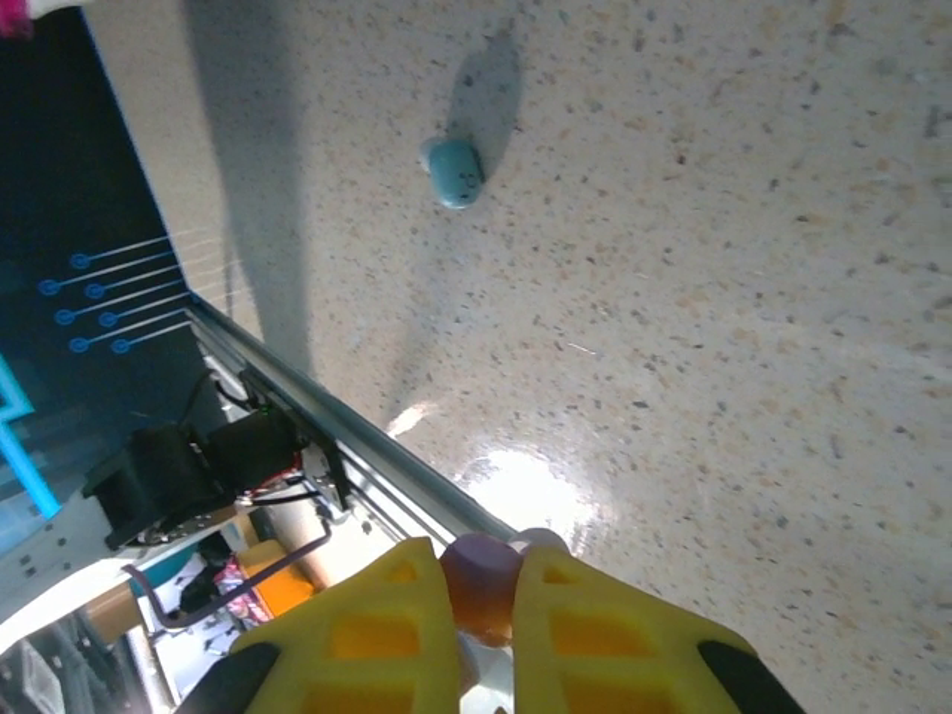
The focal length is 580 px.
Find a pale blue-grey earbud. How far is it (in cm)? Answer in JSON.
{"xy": [451, 171], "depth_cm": 18.3}
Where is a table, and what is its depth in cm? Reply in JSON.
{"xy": [714, 296], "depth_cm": 14.0}
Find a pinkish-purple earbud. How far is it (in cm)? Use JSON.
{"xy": [484, 571], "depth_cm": 8.2}
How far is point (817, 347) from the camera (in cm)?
12.5
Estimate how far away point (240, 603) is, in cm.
84.5
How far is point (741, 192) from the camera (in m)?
0.124
